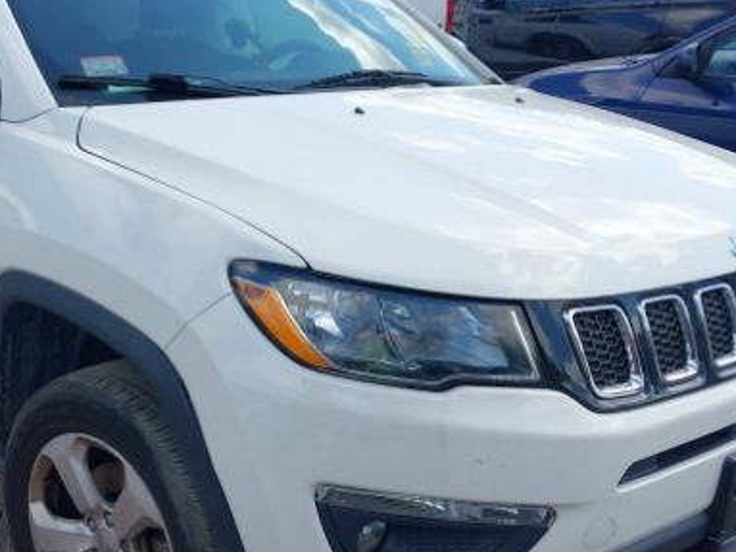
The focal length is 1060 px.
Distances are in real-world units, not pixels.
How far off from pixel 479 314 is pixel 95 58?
138cm

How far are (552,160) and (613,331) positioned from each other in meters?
0.64

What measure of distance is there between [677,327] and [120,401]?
3.57 feet

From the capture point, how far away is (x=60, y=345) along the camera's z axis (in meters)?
2.50

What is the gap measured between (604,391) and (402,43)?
1.82m

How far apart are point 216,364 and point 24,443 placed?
0.74 m

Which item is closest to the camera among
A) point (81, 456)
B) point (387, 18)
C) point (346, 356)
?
point (346, 356)

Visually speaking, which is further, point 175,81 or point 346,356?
point 175,81

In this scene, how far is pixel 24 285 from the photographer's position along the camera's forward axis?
2.34 m

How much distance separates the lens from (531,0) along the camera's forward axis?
412 inches

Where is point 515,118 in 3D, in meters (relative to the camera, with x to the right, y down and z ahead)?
(0.39, -0.42, 2.89)

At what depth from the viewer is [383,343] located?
6.08ft

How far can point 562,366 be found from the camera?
187 centimetres

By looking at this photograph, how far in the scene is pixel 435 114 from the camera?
2.76 meters

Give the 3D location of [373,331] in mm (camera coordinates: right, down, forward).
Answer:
(9, 97, 1858)

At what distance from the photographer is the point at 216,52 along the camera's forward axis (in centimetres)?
293

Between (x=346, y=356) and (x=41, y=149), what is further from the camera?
(x=41, y=149)

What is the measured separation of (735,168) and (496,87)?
2.89 feet

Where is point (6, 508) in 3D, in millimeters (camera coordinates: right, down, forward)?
(-870, 561, 2494)

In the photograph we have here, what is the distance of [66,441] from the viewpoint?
2.27 m

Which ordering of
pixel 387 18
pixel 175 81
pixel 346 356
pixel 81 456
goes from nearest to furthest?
pixel 346 356 < pixel 81 456 < pixel 175 81 < pixel 387 18

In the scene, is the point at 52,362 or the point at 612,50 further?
the point at 612,50

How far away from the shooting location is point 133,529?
2.18m
